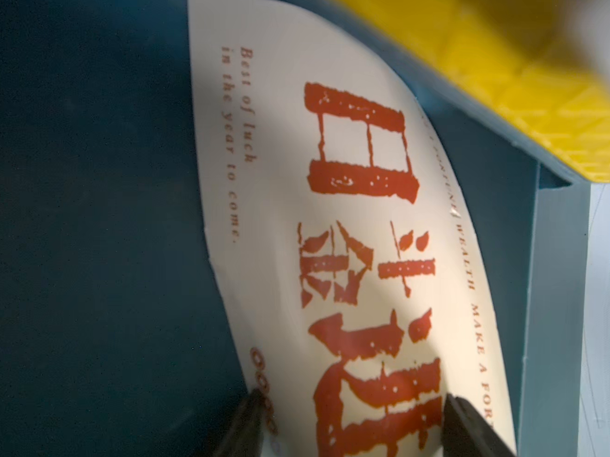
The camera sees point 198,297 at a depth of 3.5 in.
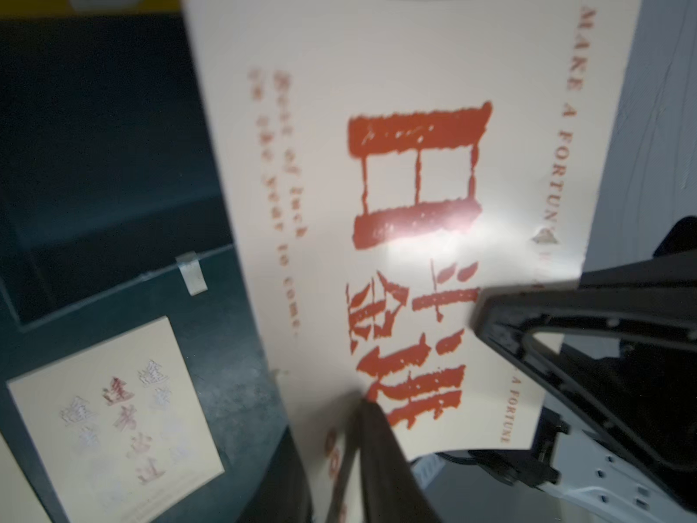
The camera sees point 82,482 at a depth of 8.3 in.
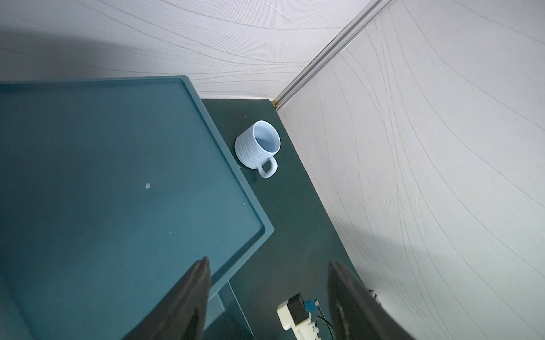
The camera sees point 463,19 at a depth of 16.1 in.
